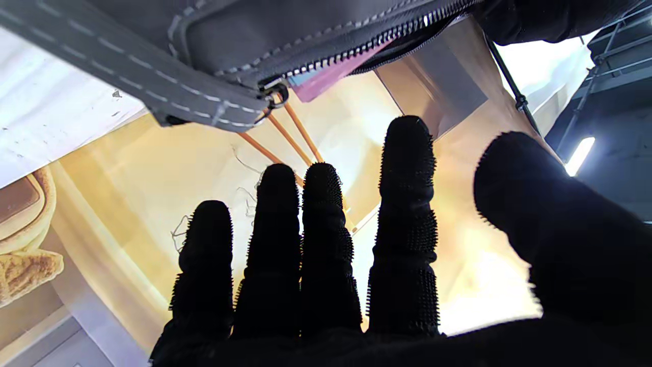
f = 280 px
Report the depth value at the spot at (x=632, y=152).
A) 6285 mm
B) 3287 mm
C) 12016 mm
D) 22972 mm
B

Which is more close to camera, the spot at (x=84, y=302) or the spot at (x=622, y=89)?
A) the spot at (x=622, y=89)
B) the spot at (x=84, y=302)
B

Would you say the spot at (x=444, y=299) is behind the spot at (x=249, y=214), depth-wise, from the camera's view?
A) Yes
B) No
A

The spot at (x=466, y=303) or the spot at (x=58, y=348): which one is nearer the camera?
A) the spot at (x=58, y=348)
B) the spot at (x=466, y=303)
A

